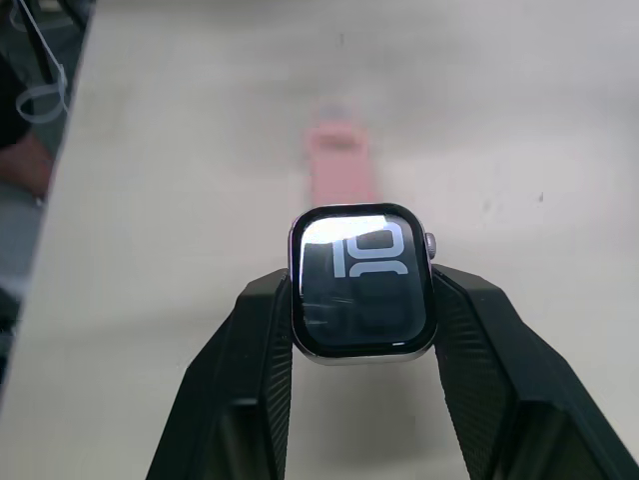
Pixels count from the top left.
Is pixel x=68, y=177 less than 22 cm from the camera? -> Yes.
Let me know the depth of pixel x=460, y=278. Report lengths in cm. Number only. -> 9.1
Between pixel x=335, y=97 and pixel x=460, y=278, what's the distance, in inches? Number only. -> 5.7
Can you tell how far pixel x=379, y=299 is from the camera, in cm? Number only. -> 9.4
